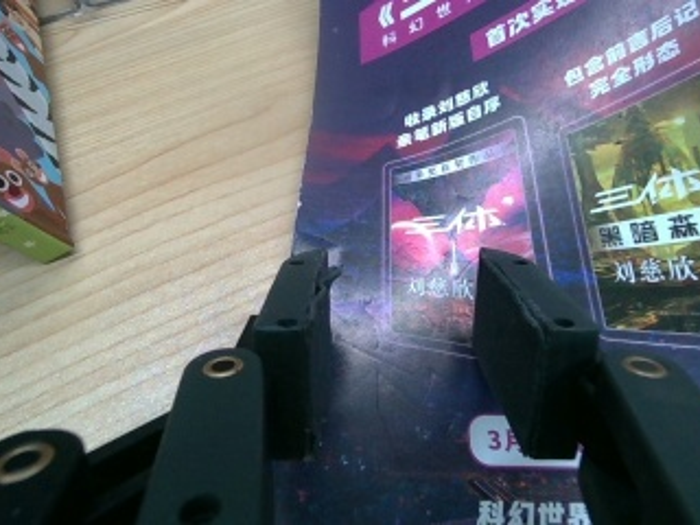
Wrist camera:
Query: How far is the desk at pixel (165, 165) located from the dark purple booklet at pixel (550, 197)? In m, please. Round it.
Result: ~0.12 meters
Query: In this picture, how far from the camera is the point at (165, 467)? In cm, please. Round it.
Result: ~5 centimeters
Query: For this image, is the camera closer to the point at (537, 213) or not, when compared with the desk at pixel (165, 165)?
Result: yep
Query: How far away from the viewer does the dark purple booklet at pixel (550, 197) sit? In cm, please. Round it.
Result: ~12 centimeters
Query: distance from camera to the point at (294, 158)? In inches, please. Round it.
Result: ~6 inches
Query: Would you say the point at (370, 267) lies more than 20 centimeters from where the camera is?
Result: nope
